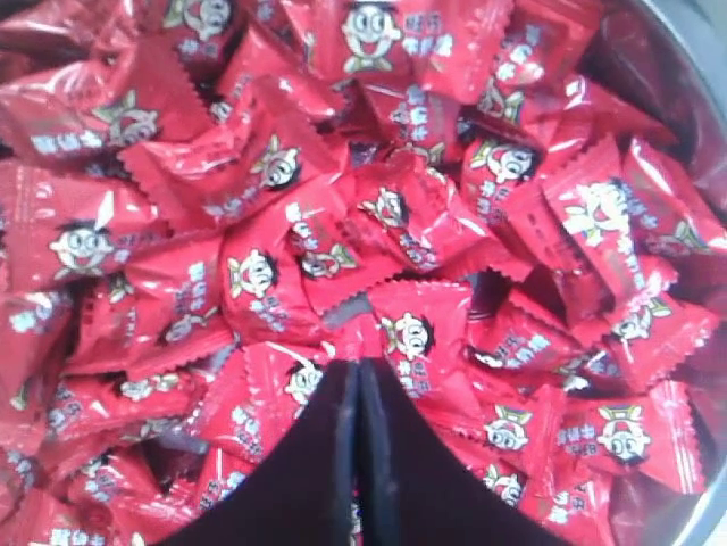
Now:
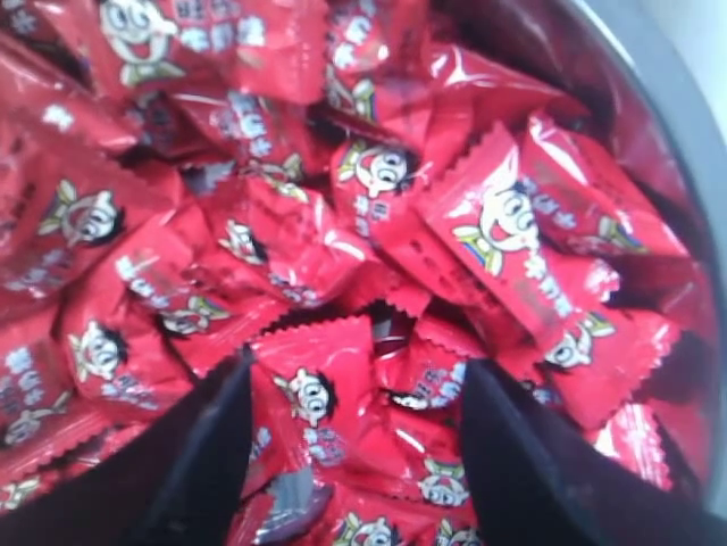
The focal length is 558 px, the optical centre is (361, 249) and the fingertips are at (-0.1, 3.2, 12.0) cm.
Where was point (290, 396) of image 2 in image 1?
[392, 334]
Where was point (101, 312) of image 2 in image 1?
[265, 243]
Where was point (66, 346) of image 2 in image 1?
[224, 268]
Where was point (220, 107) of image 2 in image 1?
[397, 98]
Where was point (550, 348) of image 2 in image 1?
[618, 321]
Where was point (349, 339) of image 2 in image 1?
[452, 297]
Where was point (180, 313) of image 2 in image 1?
[321, 256]
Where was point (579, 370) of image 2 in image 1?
[638, 342]
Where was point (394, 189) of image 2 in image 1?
[517, 179]
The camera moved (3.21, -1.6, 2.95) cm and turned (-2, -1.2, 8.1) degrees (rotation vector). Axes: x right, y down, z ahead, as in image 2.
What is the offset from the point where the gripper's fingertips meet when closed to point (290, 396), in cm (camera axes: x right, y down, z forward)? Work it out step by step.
Same point in image 1: (392, 334)
Lens distortion: small
With the camera's turn undone = (392, 334) rotated by (2, 1.2, -8.1) degrees = (414, 308)
Disparity in x = 414 − 290 = 124 px
Pixels from centre = 414 − 361 = 53 px
Depth = (focal length × move right − pixels from centre × move ahead) ÷ disparity = (558 × 3.21 − 53 × 2.95) ÷ 124 = (1791.18 − 156.35) ÷ 124 = 1634.83 ÷ 124 = 13.2 cm
Right of the camera = (x − centre x) × depth ÷ focal length = (290 − 361) × 13.2 ÷ 558 = -1.7 cm
Down from the camera = (y − centre y) × depth ÷ focal length = (396 − 249) × 13.2 ÷ 558 = 3.5 cm
Offset = (right, down, depth) − fingertips = (-1.7, 3.5, 13.2) − (-0.1, 3.2, 12.0) = (-1.6, 0.3, 1.2) cm
Is that point where the fingertips would close? maybe
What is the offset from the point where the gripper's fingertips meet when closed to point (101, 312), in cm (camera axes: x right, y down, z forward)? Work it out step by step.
Same point in image 1: (265, 243)
Lens distortion: small
With the camera's turn undone = (265, 243) rotated by (2, 1.2, -8.1) degrees = (276, 236)
Disparity in x = 276 − 101 = 175 px
Pixels from centre = 276 − 361 = -85 px
Depth = (focal length × move right − pixels from centre × move ahead) ÷ disparity = (558 × 3.21 − (-85) × 2.95) ÷ 175 = (1791.18 − (-250.75)) ÷ 175 = 2041.93 ÷ 175 = 11.7 cm
Right of the camera = (x − centre x) × depth ÷ focal length = (101 − 361) × 11.7 ÷ 558 = -5.5 cm
Down from the camera = (y − centre y) × depth ÷ focal length = (312 − 249) × 11.7 ÷ 558 = 1.3 cm
Offset = (right, down, depth) − fingertips = (-5.5, 1.3, 11.7) − (-0.1, 3.2, 12.0) = (-5.4, -1.9, -0.3) cm
Is that point where the fingertips would close? no
